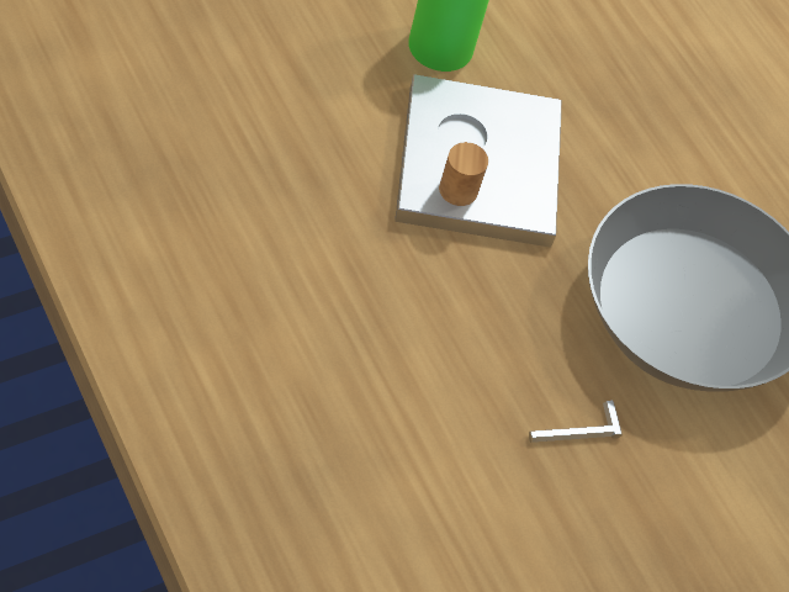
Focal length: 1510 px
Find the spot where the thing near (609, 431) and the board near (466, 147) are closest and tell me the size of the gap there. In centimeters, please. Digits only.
7.3

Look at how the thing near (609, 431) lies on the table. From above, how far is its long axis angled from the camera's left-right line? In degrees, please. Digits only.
9

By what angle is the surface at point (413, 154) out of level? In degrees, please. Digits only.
0

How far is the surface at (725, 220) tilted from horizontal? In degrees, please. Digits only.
63

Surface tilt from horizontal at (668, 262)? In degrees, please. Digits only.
0

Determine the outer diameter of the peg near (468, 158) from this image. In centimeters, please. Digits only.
1.6

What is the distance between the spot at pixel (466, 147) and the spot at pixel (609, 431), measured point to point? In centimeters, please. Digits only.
12.5

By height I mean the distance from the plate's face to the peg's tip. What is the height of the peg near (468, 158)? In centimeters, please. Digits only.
2.1

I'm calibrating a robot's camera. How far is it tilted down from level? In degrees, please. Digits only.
57

